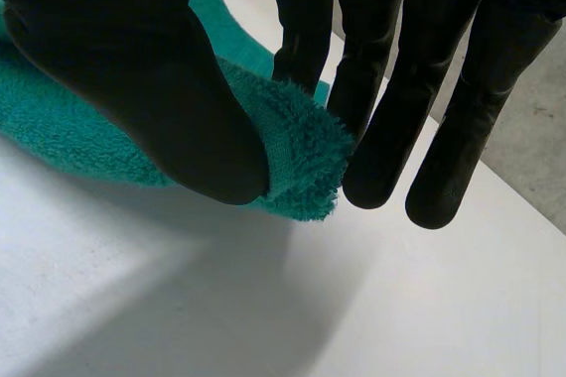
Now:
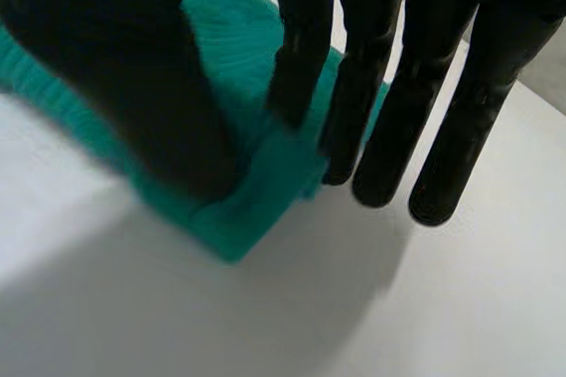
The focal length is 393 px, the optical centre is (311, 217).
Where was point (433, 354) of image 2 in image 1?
out of view
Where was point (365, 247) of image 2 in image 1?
[328, 325]
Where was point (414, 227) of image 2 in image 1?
[367, 308]
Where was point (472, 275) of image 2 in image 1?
[406, 347]
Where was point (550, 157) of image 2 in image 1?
[495, 239]
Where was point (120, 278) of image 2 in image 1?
[168, 348]
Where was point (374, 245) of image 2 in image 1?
[335, 323]
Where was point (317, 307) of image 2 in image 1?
[290, 369]
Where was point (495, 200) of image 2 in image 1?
[436, 283]
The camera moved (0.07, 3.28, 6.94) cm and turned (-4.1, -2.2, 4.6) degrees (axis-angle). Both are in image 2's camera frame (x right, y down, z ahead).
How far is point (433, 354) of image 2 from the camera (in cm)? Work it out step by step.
In image 1: out of view, so can't triangulate
Estimated depth ≈ 14.3 cm
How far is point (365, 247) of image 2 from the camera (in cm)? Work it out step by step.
In image 1: (328, 325)
Lens distortion: small
Without the rotation = (328, 325) rotated by (4.1, 2.2, -4.6) degrees = (350, 293)
Parallax in y = 293 − 247 = 46 px
Pixels from centre = 293 − 217 = 76 px
Depth = (focal length × move down − pixels from centre × move ahead) / parallax = (393 × 3.28 − 76 × 6.94) / 46 = (1289.04 − 527.44) / 46 = 761.6 / 46 = 16.6 cm
